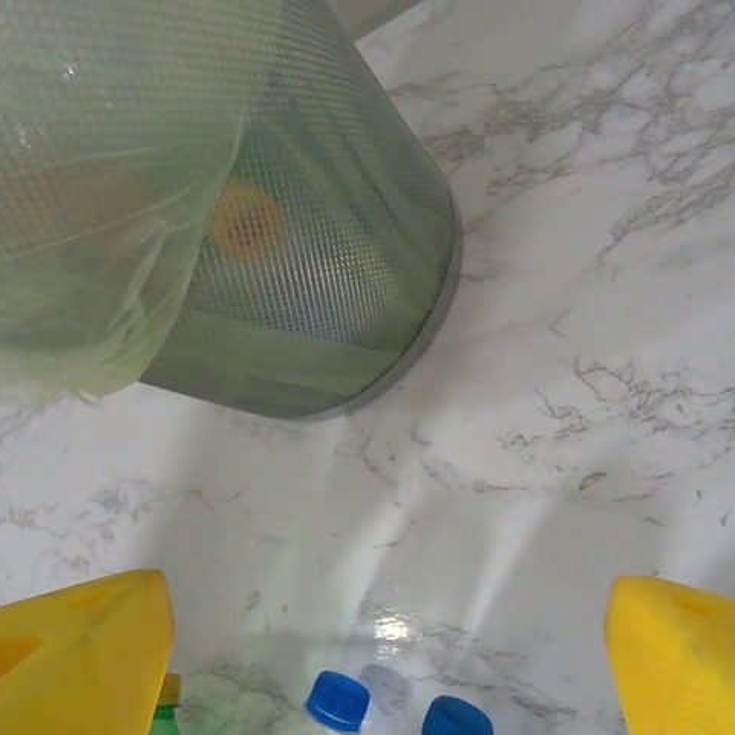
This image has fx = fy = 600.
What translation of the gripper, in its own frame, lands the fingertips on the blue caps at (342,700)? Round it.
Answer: left by 2 cm; down by 20 cm; forward by 13 cm
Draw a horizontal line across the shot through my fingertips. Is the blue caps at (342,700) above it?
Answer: no
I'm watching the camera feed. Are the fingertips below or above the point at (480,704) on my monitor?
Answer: above
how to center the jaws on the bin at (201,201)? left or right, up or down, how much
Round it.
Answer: left by 7 cm; up by 4 cm
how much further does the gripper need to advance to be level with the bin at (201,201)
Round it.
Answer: roughly 15 cm
